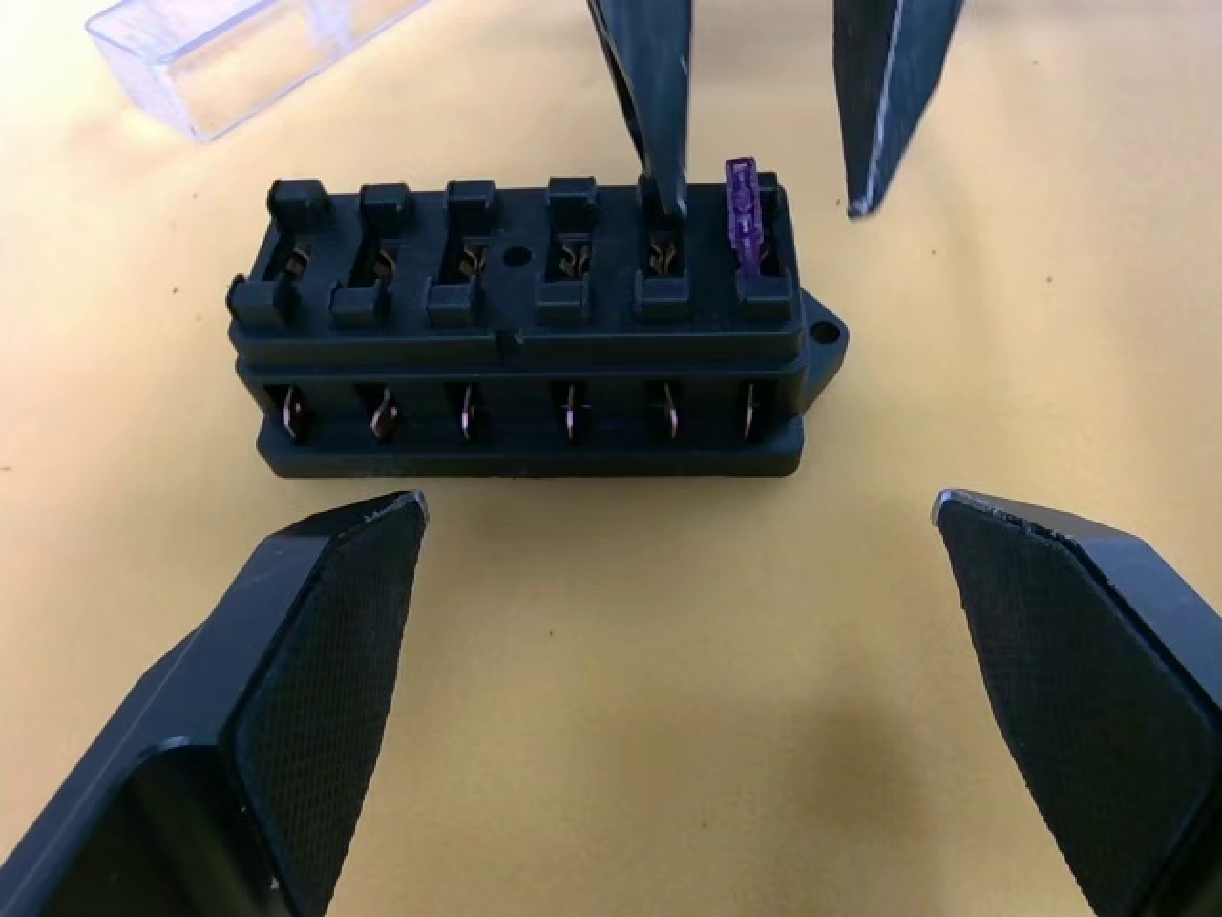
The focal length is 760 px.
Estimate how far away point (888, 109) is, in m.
0.100
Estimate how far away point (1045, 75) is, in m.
0.181
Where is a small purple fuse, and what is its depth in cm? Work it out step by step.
Location: (745, 205)
Endpoints: (741, 157), (750, 275)
Span in pixels = sqrt((750 - 741)**2 + (275 - 157)**2) = 118 px
Actual span ~ 1.8 cm
Depth = focal length * actual span / span in pixels = 760 * 1.8 / 118 = 11.6 cm
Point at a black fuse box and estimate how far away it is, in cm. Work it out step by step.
Location: (472, 325)
Endpoints: (231, 324), (842, 324)
Span in pixels = 842 - 231 = 611 px
Actual span ~ 10.1 cm
Depth = focal length * actual span / span in pixels = 760 * 10.1 / 611 = 12.6 cm
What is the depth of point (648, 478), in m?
0.130
